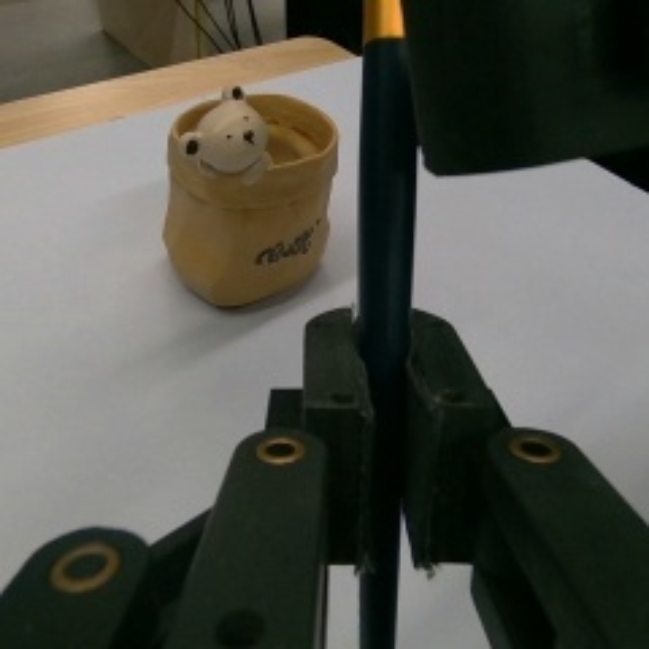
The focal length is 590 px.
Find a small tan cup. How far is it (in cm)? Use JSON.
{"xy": [244, 231], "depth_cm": 25.8}
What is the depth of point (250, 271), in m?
0.274
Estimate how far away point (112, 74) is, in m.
1.726
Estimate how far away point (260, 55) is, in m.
0.539
